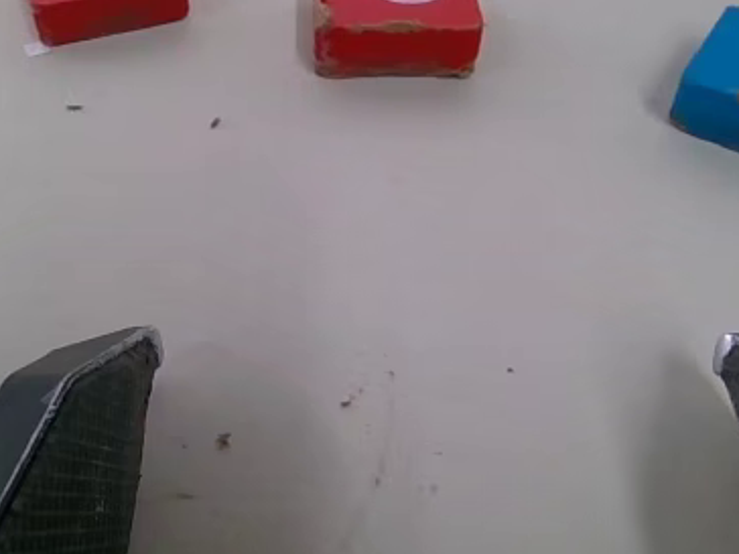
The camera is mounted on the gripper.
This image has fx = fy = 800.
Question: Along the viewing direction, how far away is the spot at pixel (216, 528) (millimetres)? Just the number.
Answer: 97

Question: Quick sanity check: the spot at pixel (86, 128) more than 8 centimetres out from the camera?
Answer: yes

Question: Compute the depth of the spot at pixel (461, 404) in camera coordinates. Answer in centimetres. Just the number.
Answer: 11.1

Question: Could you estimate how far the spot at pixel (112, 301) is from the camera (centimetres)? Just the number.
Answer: 11.7

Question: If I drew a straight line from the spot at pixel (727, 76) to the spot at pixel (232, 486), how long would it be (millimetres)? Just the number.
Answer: 104

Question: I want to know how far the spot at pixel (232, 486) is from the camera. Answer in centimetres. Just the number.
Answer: 10.1

